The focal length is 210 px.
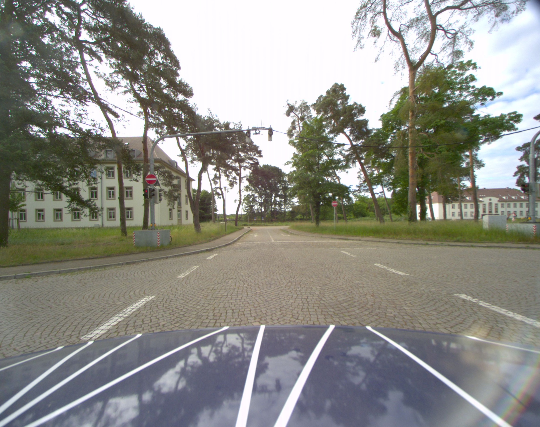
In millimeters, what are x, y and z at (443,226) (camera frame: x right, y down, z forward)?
(12004, 910, 14641)

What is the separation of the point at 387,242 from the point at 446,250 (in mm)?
3366

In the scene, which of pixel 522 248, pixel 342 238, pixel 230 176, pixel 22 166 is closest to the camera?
pixel 22 166

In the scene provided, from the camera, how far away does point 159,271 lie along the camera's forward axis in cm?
692

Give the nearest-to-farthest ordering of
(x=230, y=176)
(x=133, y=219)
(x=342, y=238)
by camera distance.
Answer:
(x=342, y=238) → (x=133, y=219) → (x=230, y=176)

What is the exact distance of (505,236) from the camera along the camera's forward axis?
12.7m

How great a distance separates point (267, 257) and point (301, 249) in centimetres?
350

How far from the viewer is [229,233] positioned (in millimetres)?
23445

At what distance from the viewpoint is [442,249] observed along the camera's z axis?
39.1 feet

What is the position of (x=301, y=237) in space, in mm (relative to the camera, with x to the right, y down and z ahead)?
(3151, 2424, 21093)

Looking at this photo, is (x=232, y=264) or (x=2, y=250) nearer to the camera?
(x=232, y=264)

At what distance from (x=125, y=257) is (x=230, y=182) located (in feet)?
121

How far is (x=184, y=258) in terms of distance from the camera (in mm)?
9817

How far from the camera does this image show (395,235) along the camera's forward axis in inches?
627

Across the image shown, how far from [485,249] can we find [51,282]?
758 inches

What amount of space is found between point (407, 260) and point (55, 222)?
48643mm

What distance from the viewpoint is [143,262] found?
8538 millimetres

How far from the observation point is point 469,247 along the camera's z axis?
1195 cm

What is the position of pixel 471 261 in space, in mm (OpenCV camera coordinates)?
(7957, 1910, 8353)

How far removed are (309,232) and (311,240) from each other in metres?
7.08

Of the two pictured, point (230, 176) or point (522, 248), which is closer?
point (522, 248)

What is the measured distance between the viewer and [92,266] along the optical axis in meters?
7.68

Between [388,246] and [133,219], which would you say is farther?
[133,219]
